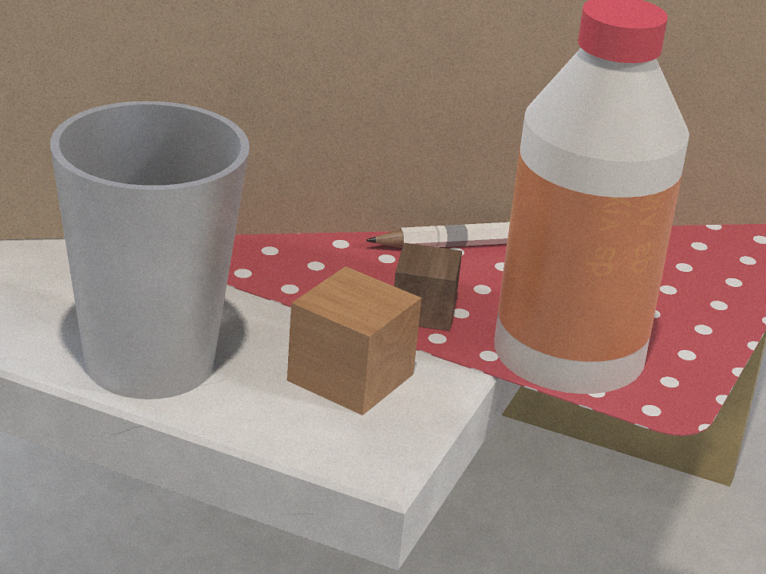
What's the camera's distance to the cube at [430, 281]?
=> 64.3 cm, roughly.
distance from camera to the spot at pixel [331, 96]?
=> 68.0 cm from the camera.
What is the depth value of the bottle at [593, 208]?
=> 58.1 cm.
Find the difference in distance from the camera, the spot at pixel [5, 214] versus the block at [353, 340].
=> Roughly 9.4 cm farther from the camera.
